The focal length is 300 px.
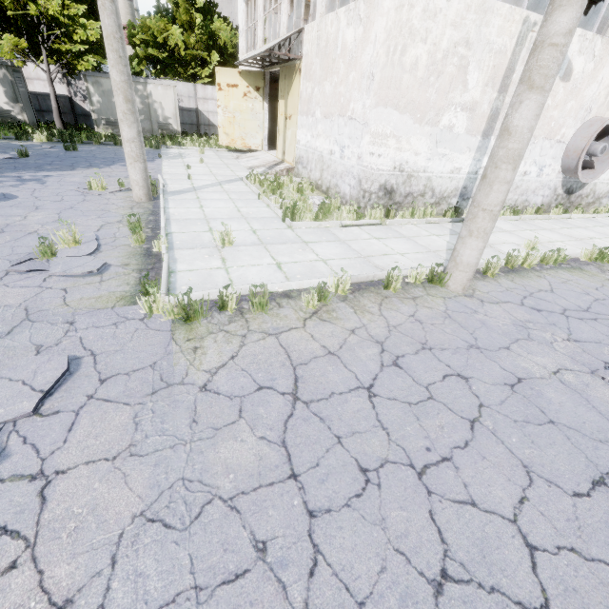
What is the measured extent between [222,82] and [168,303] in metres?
18.3

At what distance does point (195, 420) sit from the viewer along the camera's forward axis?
2.92m

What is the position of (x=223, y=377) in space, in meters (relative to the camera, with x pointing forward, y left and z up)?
(3.41, 0.91, -0.81)

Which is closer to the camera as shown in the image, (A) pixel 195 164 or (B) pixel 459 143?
(B) pixel 459 143

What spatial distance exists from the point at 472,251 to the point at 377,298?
186cm

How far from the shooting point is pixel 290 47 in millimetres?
12945

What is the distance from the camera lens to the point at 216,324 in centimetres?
420

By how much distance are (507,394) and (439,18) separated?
8.77 meters

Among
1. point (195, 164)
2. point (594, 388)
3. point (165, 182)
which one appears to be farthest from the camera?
point (195, 164)

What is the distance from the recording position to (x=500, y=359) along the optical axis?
4.15 meters

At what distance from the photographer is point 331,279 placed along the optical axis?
5.41 m

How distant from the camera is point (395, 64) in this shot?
7.48 m

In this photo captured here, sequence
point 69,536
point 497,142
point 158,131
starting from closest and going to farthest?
point 69,536
point 497,142
point 158,131

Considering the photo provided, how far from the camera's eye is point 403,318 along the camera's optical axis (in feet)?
15.7

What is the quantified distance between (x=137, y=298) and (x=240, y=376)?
6.32ft

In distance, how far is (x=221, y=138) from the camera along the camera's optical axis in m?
18.7

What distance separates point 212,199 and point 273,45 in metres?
6.97

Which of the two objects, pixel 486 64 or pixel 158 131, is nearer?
pixel 486 64

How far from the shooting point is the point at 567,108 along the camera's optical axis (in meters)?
10.2

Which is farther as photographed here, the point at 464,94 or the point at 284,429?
the point at 464,94

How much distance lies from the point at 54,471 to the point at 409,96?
394 inches

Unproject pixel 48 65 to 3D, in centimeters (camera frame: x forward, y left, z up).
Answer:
(1791, 1508, 1407)

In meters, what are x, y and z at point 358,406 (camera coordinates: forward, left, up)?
(3.24, -0.57, -1.09)
